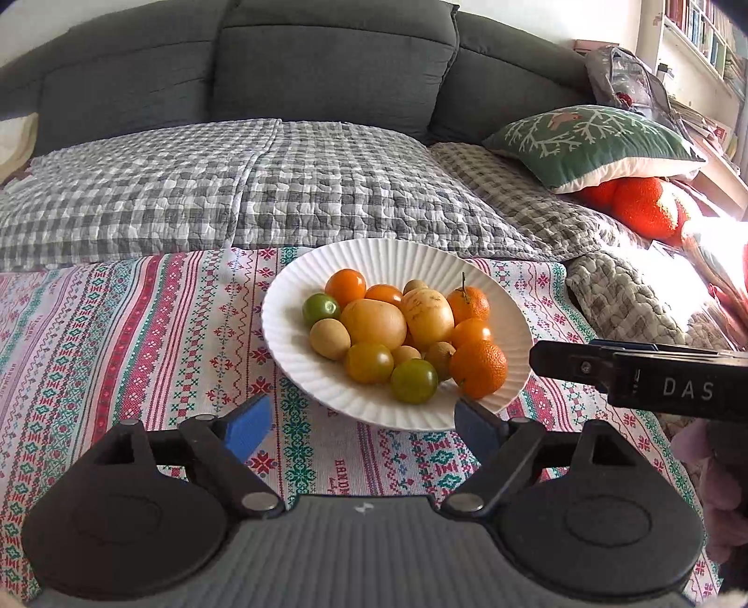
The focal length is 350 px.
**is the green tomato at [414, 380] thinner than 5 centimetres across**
Yep.

